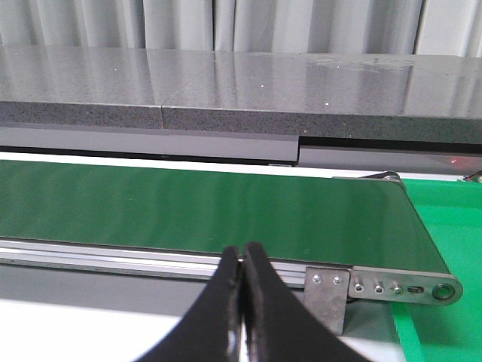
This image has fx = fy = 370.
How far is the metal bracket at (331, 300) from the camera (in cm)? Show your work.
Real size ≈ 3.3 cm
Endpoints: (305, 298), (346, 302)
Size in pixels = sqrt((346 - 305)^2 + (302 - 298)^2) = 41 px
Depth = focal length * real size / size in pixels = 370 * 3.3 / 41 = 29.8 cm
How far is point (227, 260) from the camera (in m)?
0.101
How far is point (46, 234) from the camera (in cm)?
32.8
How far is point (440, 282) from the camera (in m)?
0.283
